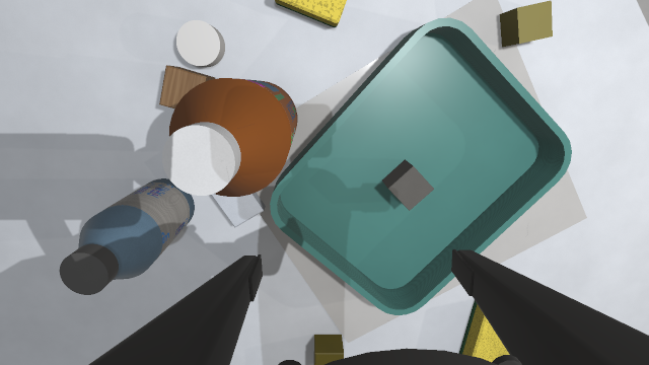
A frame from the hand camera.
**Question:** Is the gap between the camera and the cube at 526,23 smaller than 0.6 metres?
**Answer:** Yes

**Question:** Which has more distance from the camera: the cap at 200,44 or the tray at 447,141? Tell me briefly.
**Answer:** The tray, it's more distant.

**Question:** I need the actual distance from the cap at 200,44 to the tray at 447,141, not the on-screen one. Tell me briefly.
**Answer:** I get 0.243 metres.

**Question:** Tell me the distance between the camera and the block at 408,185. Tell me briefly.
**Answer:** The depth is 0.328 metres.

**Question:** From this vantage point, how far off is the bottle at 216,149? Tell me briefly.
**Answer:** The bottle at 216,149 sits about 0.148 metres away.

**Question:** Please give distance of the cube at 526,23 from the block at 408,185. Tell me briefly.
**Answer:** Roughly 0.167 metres in a straight line.

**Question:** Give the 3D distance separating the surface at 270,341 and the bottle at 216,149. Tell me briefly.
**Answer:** Somewhere around 0.324 metres.

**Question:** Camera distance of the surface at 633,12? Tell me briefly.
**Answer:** I'd estimate 0.329 metres.

